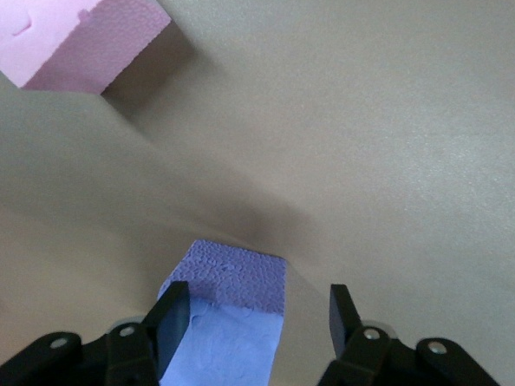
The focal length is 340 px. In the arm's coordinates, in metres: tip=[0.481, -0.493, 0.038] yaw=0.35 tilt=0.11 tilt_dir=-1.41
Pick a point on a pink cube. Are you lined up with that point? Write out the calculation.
Pink cube: pixel (74, 27)
Where the gripper would land: (259, 308)
Offset right in the picture: about -0.064 m
Offset up in the picture: about 0.128 m
Picture right, in the arm's axes = (cos(yaw), sin(yaw)) = (cos(0.35), sin(0.35)) = (0.939, 0.343)
Picture up, in the arm's axes = (-sin(yaw), cos(yaw)) = (-0.343, 0.939)
Move = offset right * picture right + offset up * picture up = -0.064 * (0.939, 0.343) + 0.128 * (-0.343, 0.939) = (-0.104, 0.098) m
New position = tip + move = (0.481, -0.493) + (-0.104, 0.098) = (0.377, -0.395) m
Distance to move = sqrt((-0.104)^2 + 0.098^2) = 0.143 m
Lined up (within 0.02 m)? 0.143 >= 0.02, so no
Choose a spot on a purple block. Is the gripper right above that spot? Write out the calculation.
Purple block: pixel (228, 316)
Where the gripper would land: (259, 308)
Offset right in the picture: about -0.012 m
Offset up in the picture: about 0.007 m (measured parallel to the ground, though from here the point appears below the landing spot)
Picture right, in the arm's axes = (cos(yaw), sin(yaw)) = (cos(0.35), sin(0.35)) = (0.939, 0.343)
Picture up, in the arm's axes = (-sin(yaw), cos(yaw)) = (-0.343, 0.939)
Move = offset right * picture right + offset up * picture up = -0.012 * (0.939, 0.343) + 0.007 * (-0.343, 0.939) = (-0.014, 0.002) m
New position = tip + move = (0.481, -0.493) + (-0.014, 0.002) = (0.467, -0.491) m
Distance to move = sqrt((-0.014)^2 + 0.002^2) = 0.014 m
Lined up (within 0.02 m)? 0.014 < 0.02, so yes
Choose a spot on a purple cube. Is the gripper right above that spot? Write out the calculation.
Purple cube: pixel (230, 295)
Where the gripper would land: (259, 308)
Offset right in the picture: about -0.013 m
Offset up in the picture: about 0.011 m
Picture right, in the arm's axes = (cos(yaw), sin(yaw)) = (cos(0.35), sin(0.35)) = (0.939, 0.343)
Picture up, in the arm's axes = (-sin(yaw), cos(yaw)) = (-0.343, 0.939)
Move = offset right * picture right + offset up * picture up = -0.013 * (0.939, 0.343) + 0.011 * (-0.343, 0.939) = (-0.016, 0.006) m
New position = tip + move = (0.481, -0.493) + (-0.016, 0.006) = (0.465, -0.487) m
Distance to move = sqrt((-0.016)^2 + 0.006^2) = 0.017 m
Lined up (within 0.02 m)? 0.017 < 0.02, so yes
